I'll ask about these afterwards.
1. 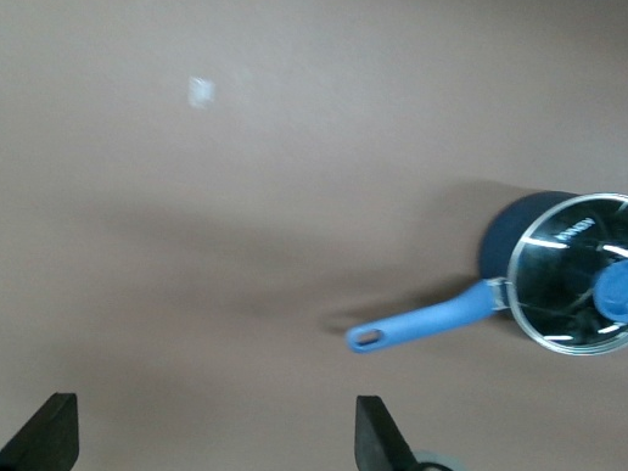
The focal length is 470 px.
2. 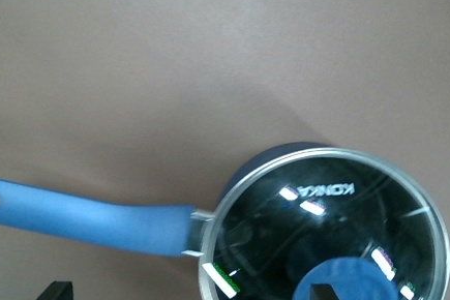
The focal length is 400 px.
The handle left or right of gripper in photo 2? Left
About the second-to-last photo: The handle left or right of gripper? Right
